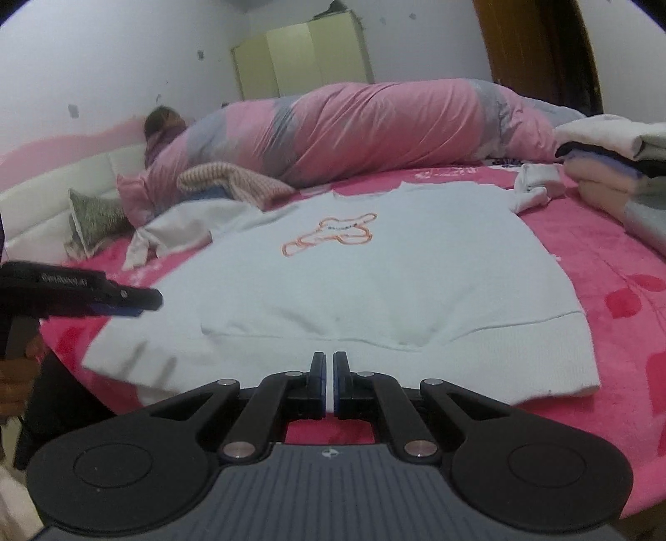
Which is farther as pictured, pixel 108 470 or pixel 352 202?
pixel 352 202

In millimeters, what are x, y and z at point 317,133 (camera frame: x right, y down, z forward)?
(-46, -434, 801)

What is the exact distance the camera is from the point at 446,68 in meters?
1.929

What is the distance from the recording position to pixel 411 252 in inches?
13.59

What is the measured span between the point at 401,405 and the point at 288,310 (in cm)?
21.3

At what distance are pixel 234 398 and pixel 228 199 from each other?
72.8cm

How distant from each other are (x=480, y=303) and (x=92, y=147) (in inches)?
62.27

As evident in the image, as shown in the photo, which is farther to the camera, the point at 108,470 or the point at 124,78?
the point at 124,78

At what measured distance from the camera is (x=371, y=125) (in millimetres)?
766

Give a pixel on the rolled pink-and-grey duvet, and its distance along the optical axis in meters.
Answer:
[375,129], 0.771 meters

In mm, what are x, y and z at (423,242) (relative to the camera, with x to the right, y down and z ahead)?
(108, -55, 364)

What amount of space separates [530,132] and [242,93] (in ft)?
7.133

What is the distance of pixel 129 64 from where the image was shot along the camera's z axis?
43.52 inches

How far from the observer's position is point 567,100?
1620mm

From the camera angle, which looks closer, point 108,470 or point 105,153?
point 108,470

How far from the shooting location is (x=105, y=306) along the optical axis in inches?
6.95

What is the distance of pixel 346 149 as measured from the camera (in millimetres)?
813

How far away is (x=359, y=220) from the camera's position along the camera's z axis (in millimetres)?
516
